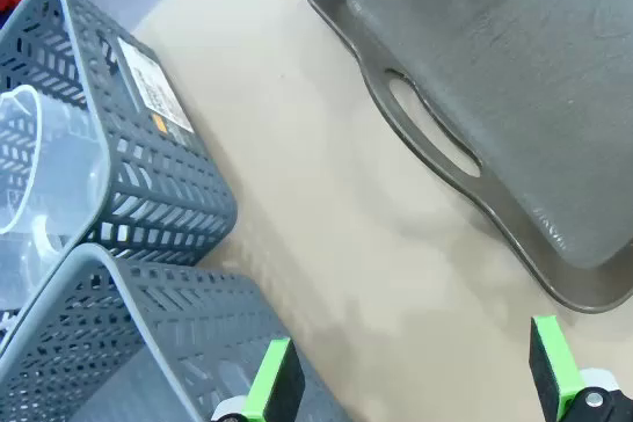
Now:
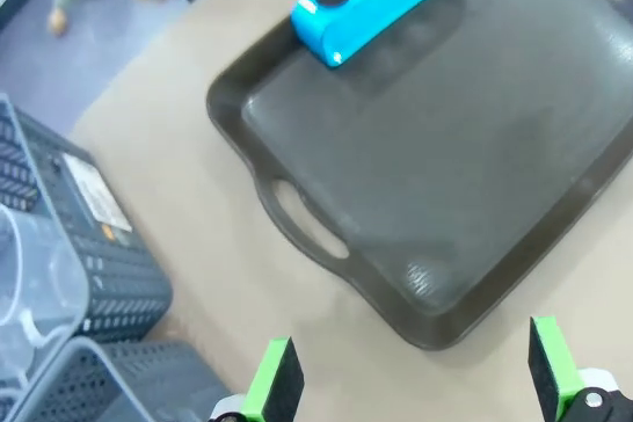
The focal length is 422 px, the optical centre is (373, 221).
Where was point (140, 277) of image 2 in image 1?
[195, 184]
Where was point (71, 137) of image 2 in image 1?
[132, 31]
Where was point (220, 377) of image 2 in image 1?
[287, 324]
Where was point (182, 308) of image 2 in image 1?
[248, 233]
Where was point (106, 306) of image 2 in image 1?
[136, 208]
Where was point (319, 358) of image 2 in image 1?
[422, 314]
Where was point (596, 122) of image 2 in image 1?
out of view
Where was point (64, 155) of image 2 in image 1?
[118, 41]
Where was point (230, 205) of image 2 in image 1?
[323, 106]
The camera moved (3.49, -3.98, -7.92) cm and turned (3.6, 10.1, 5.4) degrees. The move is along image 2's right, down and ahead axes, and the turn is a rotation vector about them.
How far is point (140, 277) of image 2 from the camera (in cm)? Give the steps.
Match in image 1: (195, 184)
Lens distortion: too large to triangulate
Depth by eye ≈ 29.4 cm
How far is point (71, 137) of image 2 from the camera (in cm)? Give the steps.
Match in image 1: (132, 31)
Lens distortion: too large to triangulate
Depth by eye ≈ 36.9 cm
